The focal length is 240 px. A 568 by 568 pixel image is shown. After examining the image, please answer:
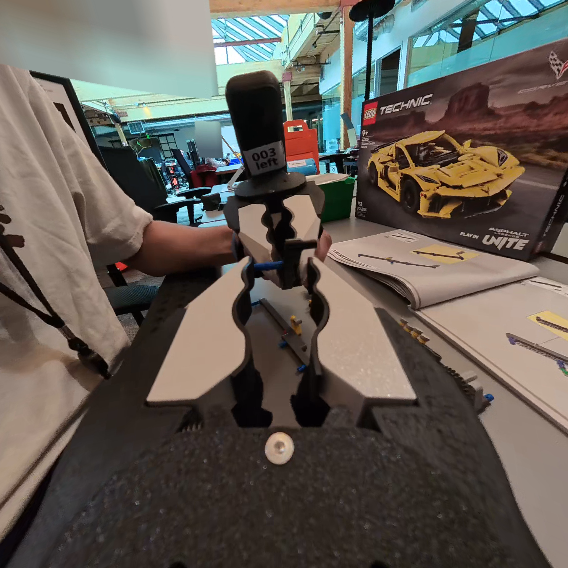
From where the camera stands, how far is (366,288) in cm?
34.9

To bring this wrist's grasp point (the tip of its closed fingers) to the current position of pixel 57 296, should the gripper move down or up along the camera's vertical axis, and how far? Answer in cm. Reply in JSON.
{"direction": "down", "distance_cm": 2.8}

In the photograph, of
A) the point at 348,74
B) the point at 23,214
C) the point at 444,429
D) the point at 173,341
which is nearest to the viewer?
the point at 444,429

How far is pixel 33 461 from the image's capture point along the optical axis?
197 millimetres

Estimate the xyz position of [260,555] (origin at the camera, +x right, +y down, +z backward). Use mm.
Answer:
(-4, 42, -37)

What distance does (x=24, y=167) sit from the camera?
21.9cm

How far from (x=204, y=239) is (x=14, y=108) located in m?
0.23

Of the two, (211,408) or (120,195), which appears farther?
(120,195)

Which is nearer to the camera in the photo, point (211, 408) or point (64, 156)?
point (211, 408)

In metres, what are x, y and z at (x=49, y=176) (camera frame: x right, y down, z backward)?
(-0.246, -0.112, -0.250)

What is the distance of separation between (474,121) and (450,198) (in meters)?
0.11

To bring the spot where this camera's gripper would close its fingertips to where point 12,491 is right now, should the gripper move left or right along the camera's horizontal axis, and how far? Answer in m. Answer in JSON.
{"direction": "left", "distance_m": 0.210}

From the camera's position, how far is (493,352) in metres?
0.22

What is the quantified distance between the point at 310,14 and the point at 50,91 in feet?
21.23

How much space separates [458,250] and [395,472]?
46.4 centimetres

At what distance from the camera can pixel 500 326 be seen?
24.9 cm

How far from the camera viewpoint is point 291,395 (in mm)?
212

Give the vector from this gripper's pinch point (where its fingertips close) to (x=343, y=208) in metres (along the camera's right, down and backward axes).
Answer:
(0.165, -0.191, -0.500)

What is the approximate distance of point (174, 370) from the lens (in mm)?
70

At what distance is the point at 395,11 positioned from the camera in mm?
4634

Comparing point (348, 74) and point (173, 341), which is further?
point (348, 74)

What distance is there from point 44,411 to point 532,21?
571.5cm

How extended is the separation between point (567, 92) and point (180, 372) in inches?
19.23

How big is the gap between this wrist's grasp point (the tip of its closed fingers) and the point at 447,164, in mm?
434

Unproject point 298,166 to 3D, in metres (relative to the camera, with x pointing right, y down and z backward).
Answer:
(0.080, -0.645, -1.309)

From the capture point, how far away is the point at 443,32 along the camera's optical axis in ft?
13.82

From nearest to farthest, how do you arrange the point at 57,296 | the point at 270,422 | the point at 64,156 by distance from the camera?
the point at 270,422 → the point at 57,296 → the point at 64,156
